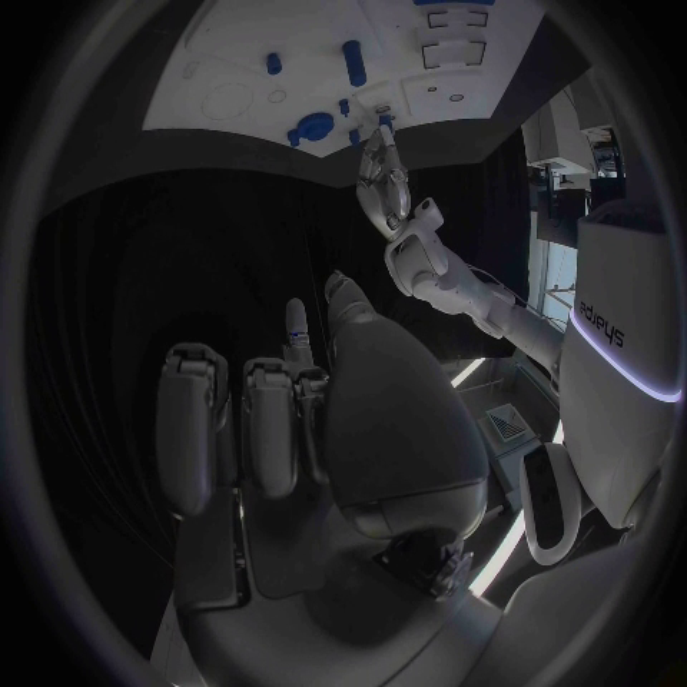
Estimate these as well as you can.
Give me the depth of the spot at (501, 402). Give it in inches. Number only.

90.8

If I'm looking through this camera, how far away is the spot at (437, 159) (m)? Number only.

0.478

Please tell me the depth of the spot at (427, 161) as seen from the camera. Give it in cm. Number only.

49.5

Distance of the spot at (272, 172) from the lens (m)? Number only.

0.402

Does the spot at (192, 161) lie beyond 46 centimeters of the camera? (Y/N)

N.

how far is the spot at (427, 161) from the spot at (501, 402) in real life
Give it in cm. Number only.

313.1

